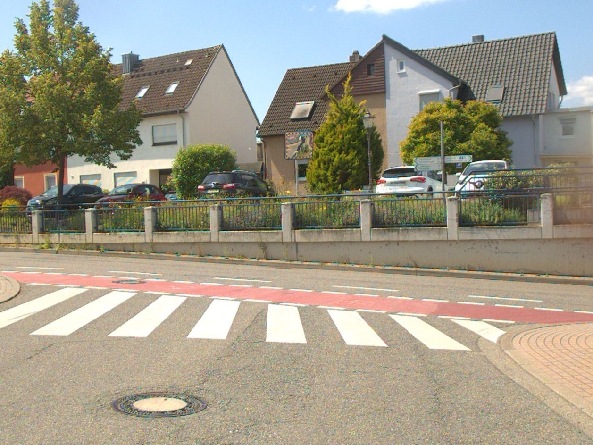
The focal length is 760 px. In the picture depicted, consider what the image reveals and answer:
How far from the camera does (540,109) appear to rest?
129 ft

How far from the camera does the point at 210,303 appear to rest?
43.1ft

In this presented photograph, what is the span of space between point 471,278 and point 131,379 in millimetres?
15500

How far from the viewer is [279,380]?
712cm

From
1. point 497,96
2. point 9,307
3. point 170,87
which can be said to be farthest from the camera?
point 170,87

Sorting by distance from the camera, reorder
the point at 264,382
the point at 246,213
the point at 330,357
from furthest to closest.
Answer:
the point at 246,213
the point at 330,357
the point at 264,382

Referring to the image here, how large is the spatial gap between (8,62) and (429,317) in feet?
73.2

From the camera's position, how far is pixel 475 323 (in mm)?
11789

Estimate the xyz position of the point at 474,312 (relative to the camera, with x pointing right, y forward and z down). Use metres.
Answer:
(3.06, 13.17, 1.47)

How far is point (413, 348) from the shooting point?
9.06 metres

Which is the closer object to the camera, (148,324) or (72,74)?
(148,324)

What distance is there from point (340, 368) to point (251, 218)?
56.1ft

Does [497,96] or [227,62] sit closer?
[497,96]

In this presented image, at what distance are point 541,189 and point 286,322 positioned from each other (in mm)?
12555

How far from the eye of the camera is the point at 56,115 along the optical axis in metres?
30.2

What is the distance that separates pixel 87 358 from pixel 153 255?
58.0 ft

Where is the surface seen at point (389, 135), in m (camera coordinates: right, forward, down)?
(5.28, 43.48, -4.72)

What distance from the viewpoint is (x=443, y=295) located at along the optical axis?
1614 cm

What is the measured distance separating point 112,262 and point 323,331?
1391cm

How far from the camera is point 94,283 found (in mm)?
15971

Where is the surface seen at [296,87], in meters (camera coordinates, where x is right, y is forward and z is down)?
(-0.03, 49.46, -8.38)

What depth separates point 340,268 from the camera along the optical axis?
22810 mm

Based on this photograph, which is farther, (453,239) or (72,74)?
(72,74)
